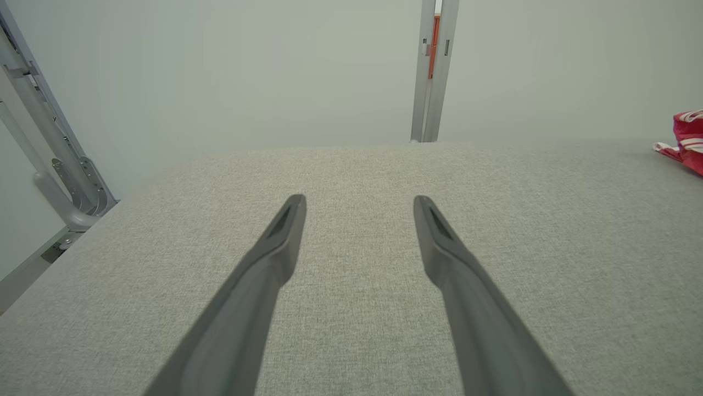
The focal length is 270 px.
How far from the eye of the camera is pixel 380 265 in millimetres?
237

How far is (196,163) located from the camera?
17.12 inches

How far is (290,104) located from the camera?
0.720m

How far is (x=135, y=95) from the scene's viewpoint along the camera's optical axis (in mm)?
692

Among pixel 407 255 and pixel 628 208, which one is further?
pixel 628 208

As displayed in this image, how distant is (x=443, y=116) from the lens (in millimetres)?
738

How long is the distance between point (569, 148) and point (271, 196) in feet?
1.549

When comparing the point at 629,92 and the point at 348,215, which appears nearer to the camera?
the point at 348,215

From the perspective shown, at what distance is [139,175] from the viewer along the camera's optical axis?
824 mm

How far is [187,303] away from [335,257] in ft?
0.417

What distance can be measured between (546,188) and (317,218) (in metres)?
0.277

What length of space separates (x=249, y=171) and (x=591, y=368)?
1.333ft

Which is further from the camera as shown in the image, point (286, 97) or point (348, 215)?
point (286, 97)

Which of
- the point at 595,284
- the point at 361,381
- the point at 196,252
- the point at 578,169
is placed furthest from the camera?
the point at 578,169

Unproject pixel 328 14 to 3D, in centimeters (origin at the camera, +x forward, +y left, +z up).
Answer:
(60.9, 5.3, 40.1)

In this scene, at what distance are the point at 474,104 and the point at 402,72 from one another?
0.217 metres

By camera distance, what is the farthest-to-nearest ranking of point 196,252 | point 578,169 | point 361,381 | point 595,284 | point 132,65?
point 132,65
point 578,169
point 196,252
point 595,284
point 361,381

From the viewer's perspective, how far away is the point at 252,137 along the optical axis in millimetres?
769

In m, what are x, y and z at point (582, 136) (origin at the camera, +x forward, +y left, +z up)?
(0.770, -0.682, 0.157)

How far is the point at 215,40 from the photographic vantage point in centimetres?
63.1

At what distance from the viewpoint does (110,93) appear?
685mm

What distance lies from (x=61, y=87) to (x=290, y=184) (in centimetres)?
80.4

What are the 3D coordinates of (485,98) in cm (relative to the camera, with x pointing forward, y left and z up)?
(71.0, -35.8, 24.2)
